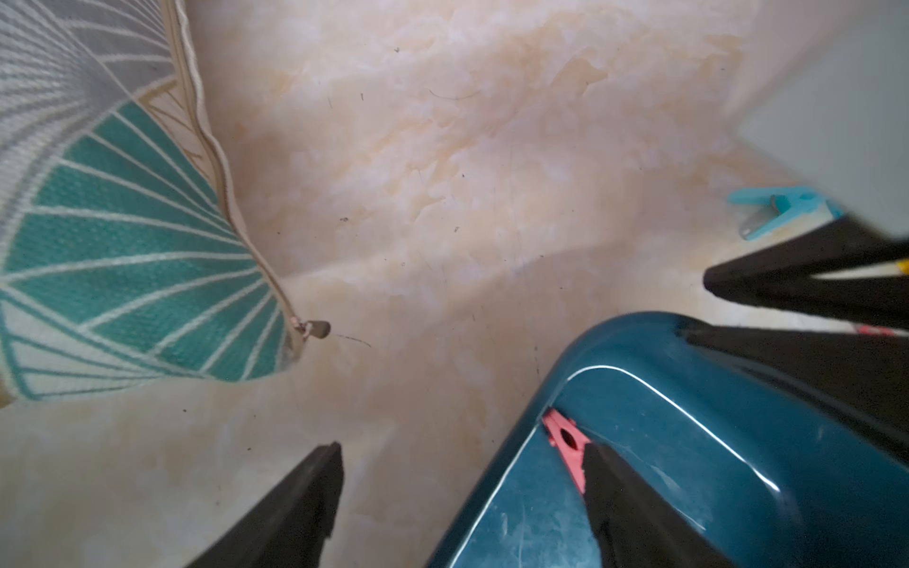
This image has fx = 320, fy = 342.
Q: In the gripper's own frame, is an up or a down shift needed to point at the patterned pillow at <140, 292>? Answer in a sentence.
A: In the tool frame, pointing straight at the patterned pillow at <140, 292> requires the gripper to move up.
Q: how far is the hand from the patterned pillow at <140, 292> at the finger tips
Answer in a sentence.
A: Right now, the patterned pillow at <140, 292> is 10.2 cm from the gripper tips.
